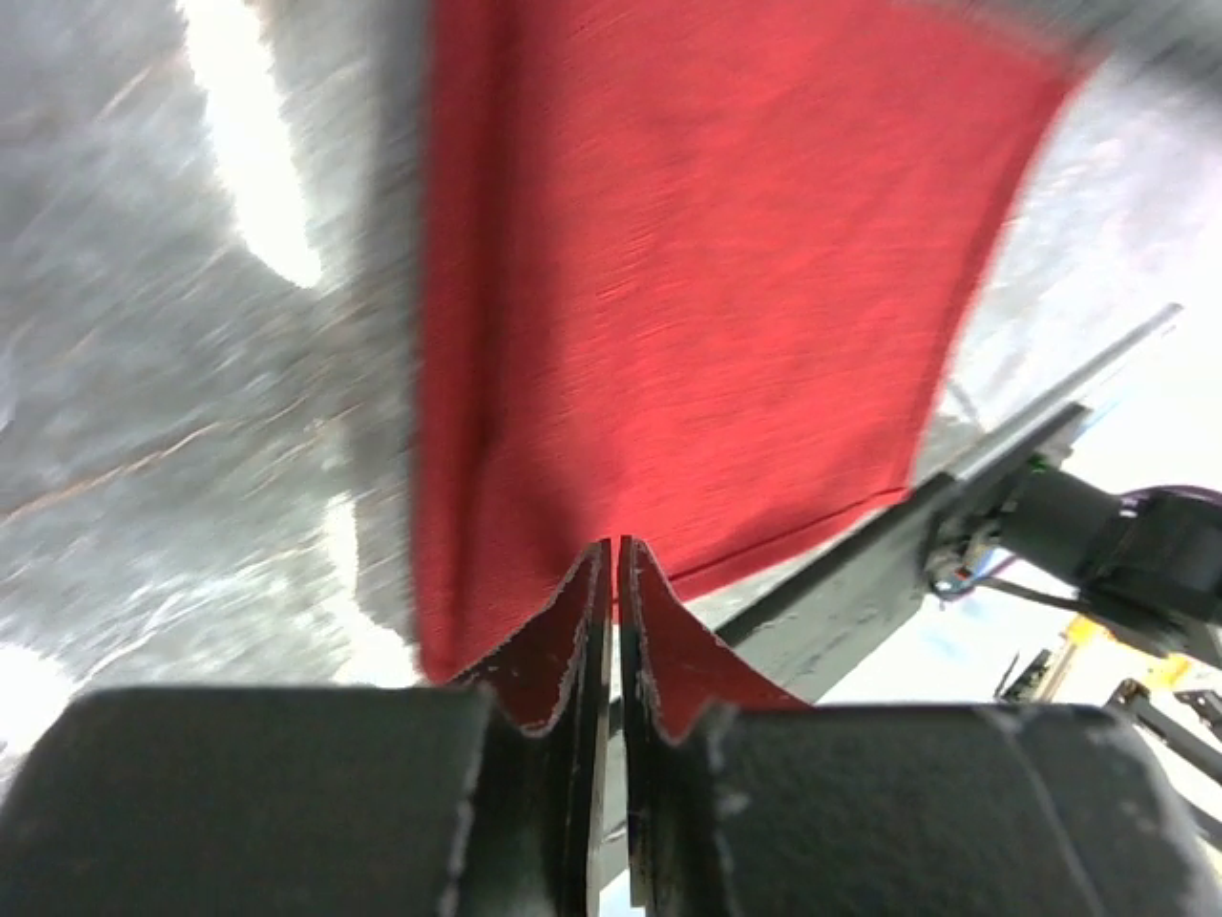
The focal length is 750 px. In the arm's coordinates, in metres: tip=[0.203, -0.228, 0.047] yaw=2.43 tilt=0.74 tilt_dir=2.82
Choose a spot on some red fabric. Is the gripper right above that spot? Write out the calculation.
Red fabric: at (715, 218)
Going straight down, the gripper lands at: (500, 463)
Offset right in the picture ≈ 0.068 m
Offset up in the picture ≈ 0.043 m
Picture right, in the arm's axes = (cos(yaw), sin(yaw)) = (cos(2.43), sin(2.43)) = (-0.757, 0.653)
Picture up, in the arm's axes = (-sin(yaw), cos(yaw)) = (-0.653, -0.757)
Move = offset right × picture right + offset up × picture up = 0.068 × (-0.757, 0.653) + 0.043 × (-0.653, -0.757) = (-0.080, 0.012) m
Target = tip + move = (0.203, -0.228) + (-0.080, 0.012) = (0.123, -0.216) m
Distance to move = √((-0.080)² + 0.012²) = 0.081 m
Lined up (within 0.02 m)? 0.081 ≥ 0.02, so no
